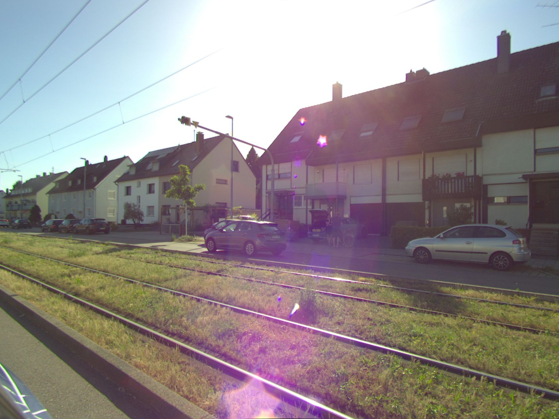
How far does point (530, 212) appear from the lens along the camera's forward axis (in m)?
18.0

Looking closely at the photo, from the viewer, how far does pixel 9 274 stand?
9686 mm

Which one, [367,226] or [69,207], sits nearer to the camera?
[367,226]

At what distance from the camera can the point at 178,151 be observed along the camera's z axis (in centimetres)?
4664

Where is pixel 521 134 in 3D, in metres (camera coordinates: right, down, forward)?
(12.97, -3.91, 18.40)

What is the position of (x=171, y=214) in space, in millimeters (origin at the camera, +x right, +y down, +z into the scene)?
(-12761, 605, 41526)

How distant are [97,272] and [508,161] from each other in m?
20.2

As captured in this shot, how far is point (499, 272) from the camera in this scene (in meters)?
10.8

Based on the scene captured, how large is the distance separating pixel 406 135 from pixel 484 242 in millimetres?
13051

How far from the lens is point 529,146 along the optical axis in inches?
713

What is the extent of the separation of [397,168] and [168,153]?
1423 inches

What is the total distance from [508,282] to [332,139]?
64.0 ft

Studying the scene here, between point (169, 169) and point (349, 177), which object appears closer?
point (349, 177)

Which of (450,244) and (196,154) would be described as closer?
(450,244)

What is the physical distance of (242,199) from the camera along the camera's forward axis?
44285 millimetres

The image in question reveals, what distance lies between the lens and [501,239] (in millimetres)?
10765

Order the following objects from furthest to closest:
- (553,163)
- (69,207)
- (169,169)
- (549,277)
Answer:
(69,207), (169,169), (553,163), (549,277)

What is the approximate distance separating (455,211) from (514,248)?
27.2 feet

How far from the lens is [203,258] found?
1345cm

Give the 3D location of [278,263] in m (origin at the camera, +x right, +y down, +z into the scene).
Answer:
(-0.02, 1.87, 12.48)

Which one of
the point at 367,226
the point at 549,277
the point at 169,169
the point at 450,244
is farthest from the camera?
the point at 169,169

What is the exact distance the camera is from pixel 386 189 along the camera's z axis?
2354cm

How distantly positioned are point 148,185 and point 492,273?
4208 centimetres
